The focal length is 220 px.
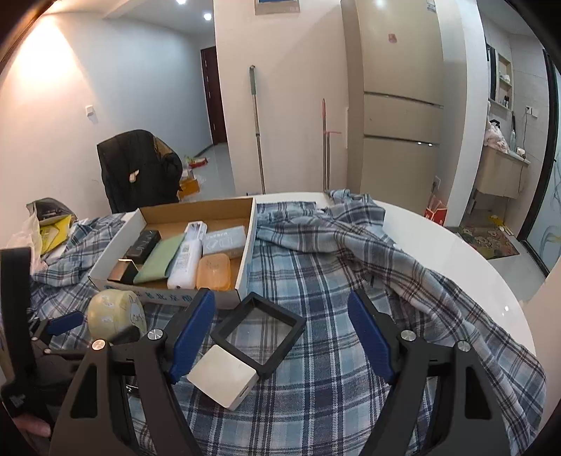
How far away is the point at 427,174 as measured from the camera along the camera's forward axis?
1.10m

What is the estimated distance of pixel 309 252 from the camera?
0.30 meters

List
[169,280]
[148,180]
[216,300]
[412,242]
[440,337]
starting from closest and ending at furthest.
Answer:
[440,337] < [216,300] < [169,280] < [412,242] < [148,180]

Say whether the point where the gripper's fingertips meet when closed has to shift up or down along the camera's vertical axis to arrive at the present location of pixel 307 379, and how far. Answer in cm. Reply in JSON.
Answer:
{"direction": "down", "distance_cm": 9.4}

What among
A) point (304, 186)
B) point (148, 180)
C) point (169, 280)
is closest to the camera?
point (169, 280)

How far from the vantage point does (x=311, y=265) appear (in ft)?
0.93

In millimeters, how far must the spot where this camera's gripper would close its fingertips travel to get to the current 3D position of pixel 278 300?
117

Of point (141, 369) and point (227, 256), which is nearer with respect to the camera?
point (141, 369)

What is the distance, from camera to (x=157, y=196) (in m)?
1.35

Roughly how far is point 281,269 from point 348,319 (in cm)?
11.0

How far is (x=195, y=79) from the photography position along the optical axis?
9.856ft

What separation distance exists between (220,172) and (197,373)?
281.3 centimetres

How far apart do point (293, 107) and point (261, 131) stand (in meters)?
0.31

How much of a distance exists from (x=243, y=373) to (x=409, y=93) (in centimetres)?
132.8

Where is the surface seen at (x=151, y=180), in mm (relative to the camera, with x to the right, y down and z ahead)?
(-879, -373, 1267)

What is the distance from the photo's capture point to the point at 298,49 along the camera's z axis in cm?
110.4

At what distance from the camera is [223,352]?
0.554ft

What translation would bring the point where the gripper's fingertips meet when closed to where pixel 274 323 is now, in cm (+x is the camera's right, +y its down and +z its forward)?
(-0.7, 5.8, 8.6)

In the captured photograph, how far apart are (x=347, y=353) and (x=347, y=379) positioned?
0.03 m

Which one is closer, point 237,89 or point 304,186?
point 237,89

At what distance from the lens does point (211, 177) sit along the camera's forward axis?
8.535 feet

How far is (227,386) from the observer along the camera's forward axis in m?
0.14

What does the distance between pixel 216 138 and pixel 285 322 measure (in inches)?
180.39

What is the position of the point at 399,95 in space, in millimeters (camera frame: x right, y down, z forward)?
(646, -744, 846)

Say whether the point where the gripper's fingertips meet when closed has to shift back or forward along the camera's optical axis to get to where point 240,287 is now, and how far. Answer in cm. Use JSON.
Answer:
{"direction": "forward", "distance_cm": 8.4}

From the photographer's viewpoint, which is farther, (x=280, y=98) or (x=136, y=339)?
(x=280, y=98)

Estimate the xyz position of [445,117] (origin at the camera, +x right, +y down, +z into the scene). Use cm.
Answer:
(116.9, -82.0, 100.6)
